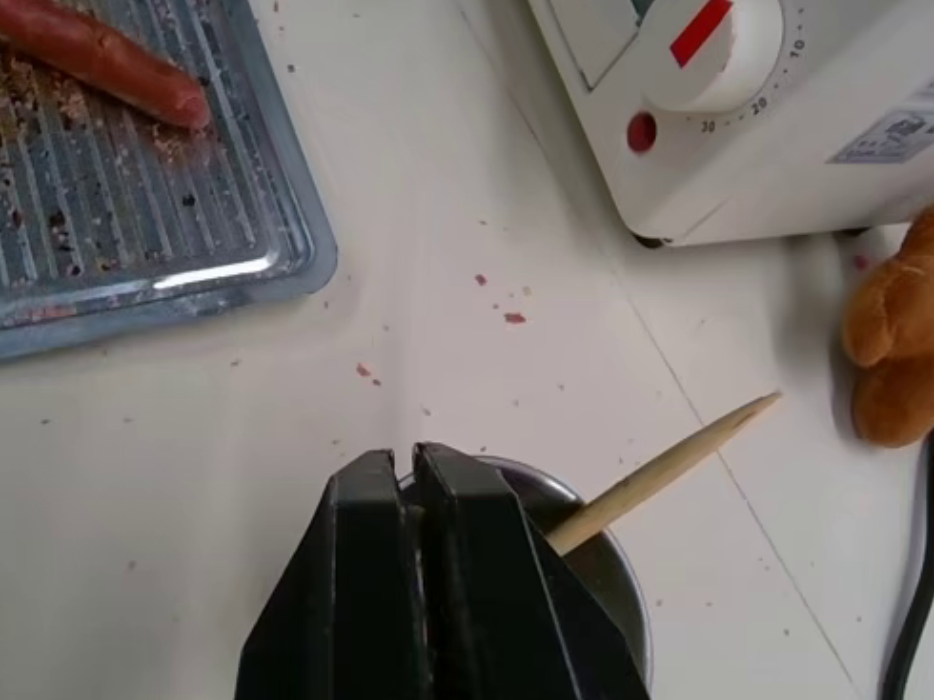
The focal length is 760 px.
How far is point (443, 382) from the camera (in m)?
0.262
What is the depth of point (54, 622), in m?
0.193
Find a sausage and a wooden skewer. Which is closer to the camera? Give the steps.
Sausage: at (35, 25), depth ≈ 22.6 cm
Wooden skewer: at (654, 475), depth ≈ 12.5 cm
Compare the depths: 12.5 < 22.6
Closer to the camera: wooden skewer
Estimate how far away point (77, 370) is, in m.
0.217
